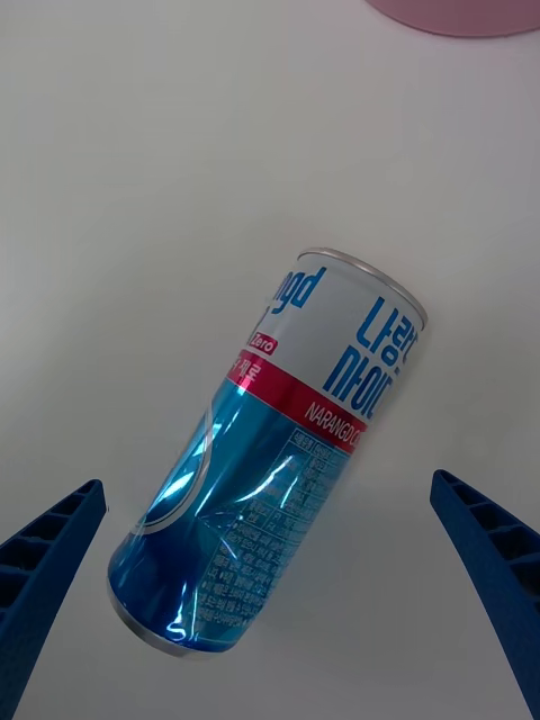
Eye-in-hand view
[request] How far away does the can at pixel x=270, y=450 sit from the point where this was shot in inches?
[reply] 5.2 in
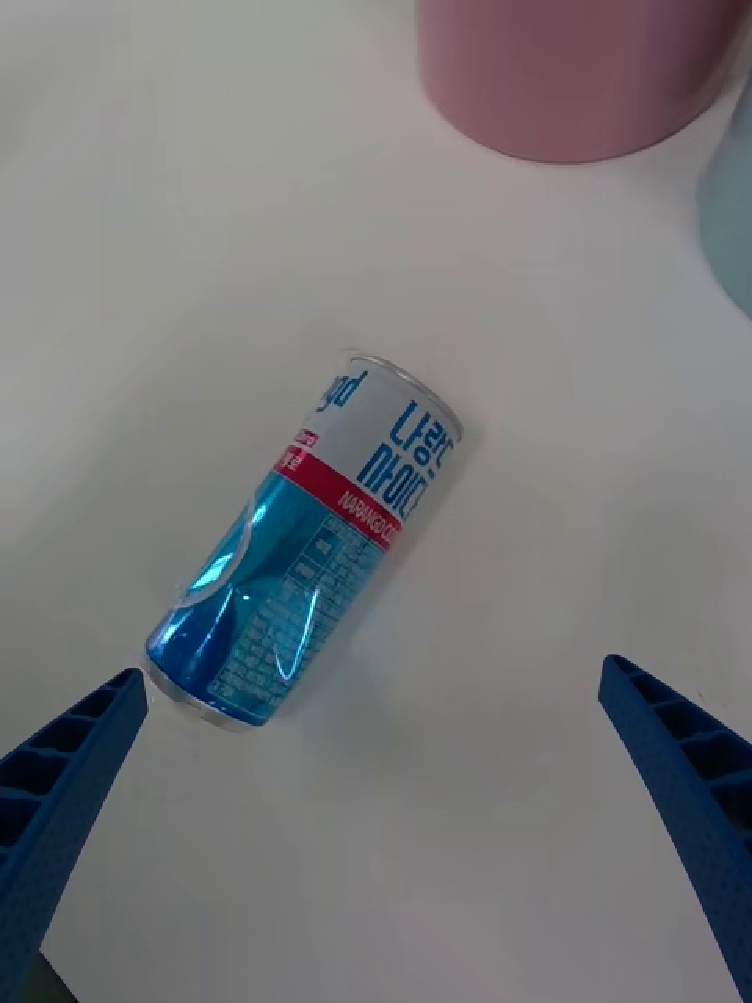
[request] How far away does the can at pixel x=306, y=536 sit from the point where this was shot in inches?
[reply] 8.0 in
